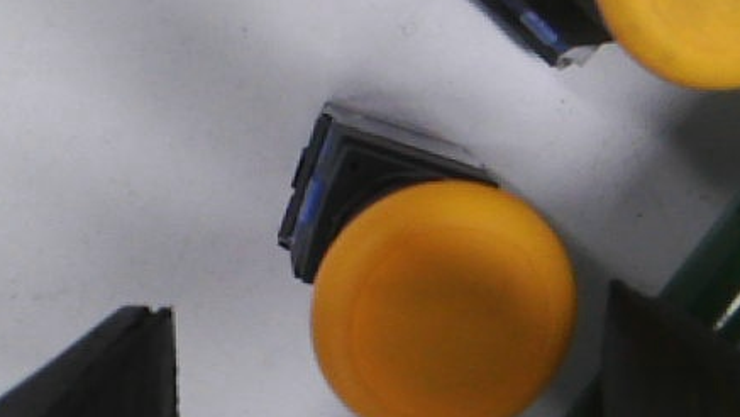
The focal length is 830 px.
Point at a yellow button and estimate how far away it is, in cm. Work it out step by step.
Location: (446, 287)
Opposite edges: (312, 311), (574, 311)
Span in the image = 574 − 312 = 262 px
Real span ≈ 3.8 cm
Distance = focal length × real span / span in the image = 830 × 3.8 / 262 = 12.0 cm
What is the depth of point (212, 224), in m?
0.184
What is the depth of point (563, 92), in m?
0.190
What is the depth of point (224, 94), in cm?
17.8
